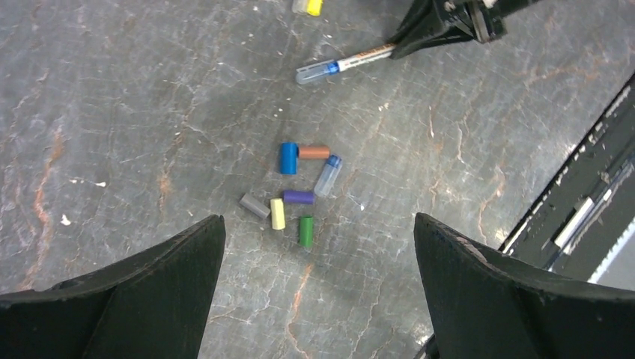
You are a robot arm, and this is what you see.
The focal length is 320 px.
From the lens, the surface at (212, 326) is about 331mm away.
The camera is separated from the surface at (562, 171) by 380mm.
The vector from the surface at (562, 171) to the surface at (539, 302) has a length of 400mm.
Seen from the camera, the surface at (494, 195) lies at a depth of 368mm.
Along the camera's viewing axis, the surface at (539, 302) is 63mm out.
